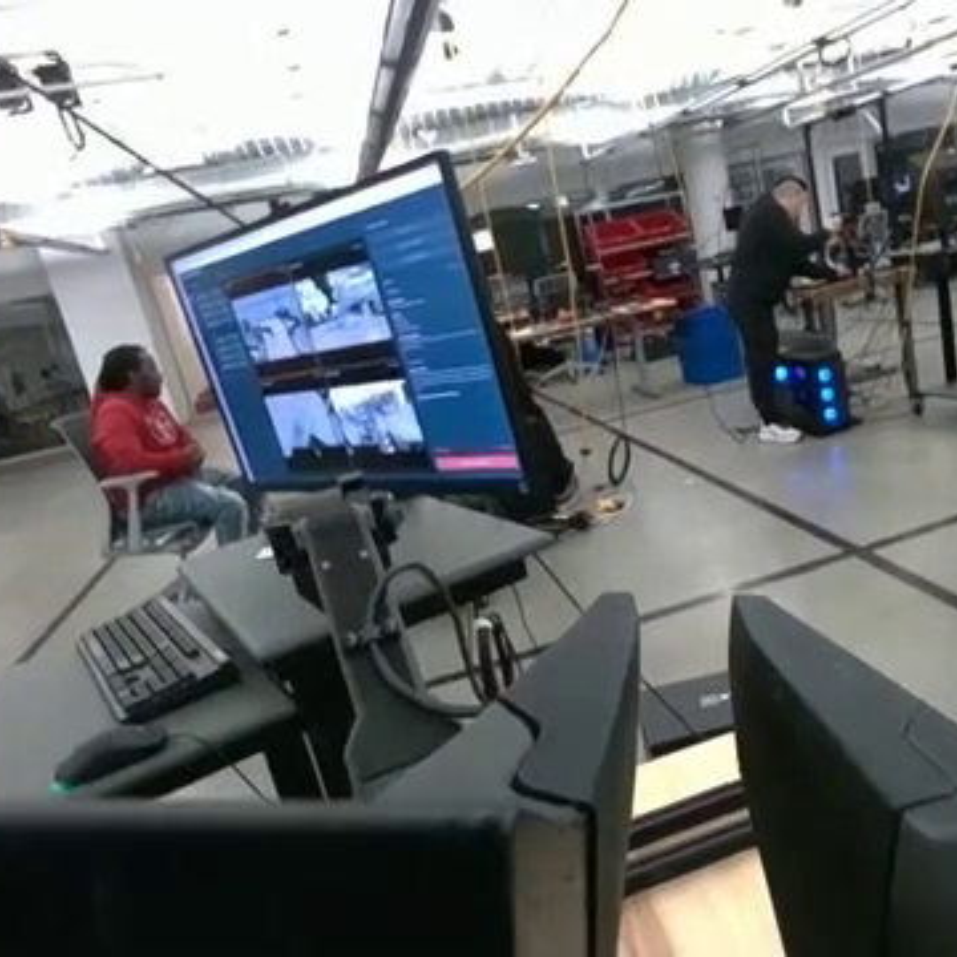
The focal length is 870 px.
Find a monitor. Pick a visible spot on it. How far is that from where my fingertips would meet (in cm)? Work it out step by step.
Where the fingertips would meet: at (685, 627), depth: about 10.9 cm
Monitor: at (349, 341), depth: about 120.0 cm
Forward = object depth - fingertip depth = 120.0 - 10.9 = 109.1 cm
Right of the fingertips: about -36.1 cm
Down from the fingertips: about -21.2 cm
Distance = sqrt(forward^2 + right^2 + down^2) = sqrt(109.1^2 + (-36.1)^2 + (-21.2)^2) = 116.9 cm
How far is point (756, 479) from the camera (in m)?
4.631
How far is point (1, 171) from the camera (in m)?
4.932
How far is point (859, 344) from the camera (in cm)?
589.3
